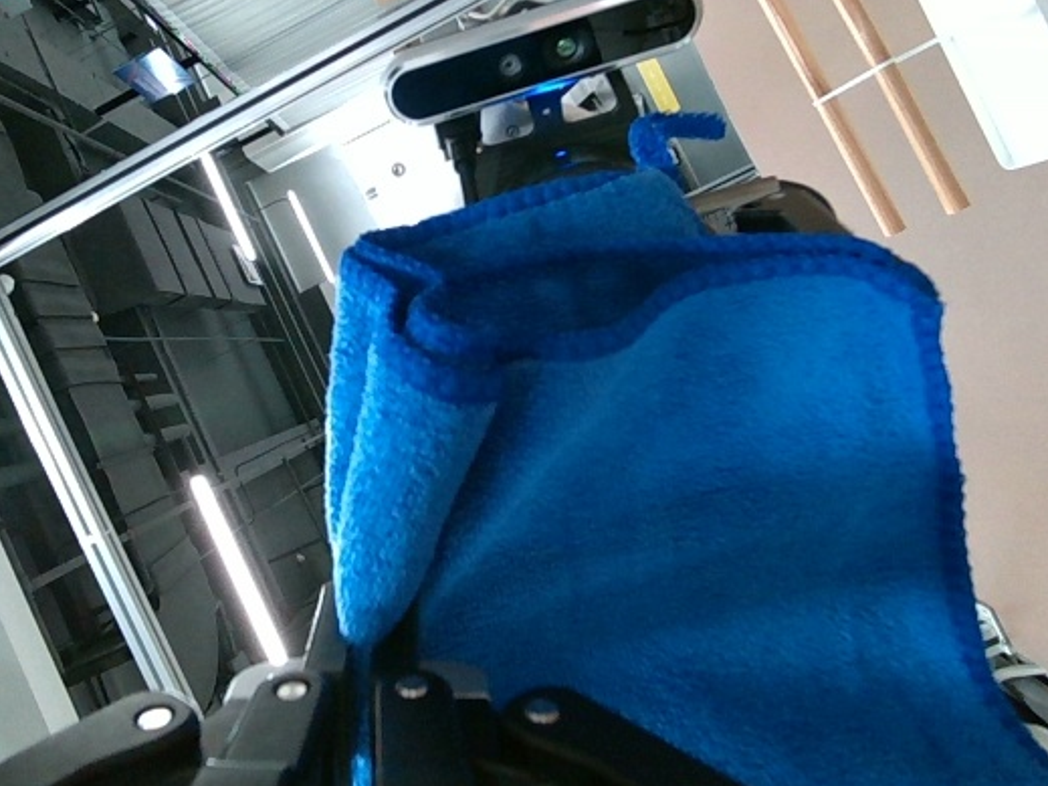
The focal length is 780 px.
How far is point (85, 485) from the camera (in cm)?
125.3
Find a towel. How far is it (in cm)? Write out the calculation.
Position in the image: (681, 540)
Edges: (326, 468), (960, 468)
Size in pixels = 960 − 326 = 634 px
Physical size ≈ 12.5 cm
Distance = focal length × physical size ÷ size in pixels = 780 × 12.5 ÷ 634 = 15.4 cm
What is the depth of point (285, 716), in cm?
11.0
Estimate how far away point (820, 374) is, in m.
0.15
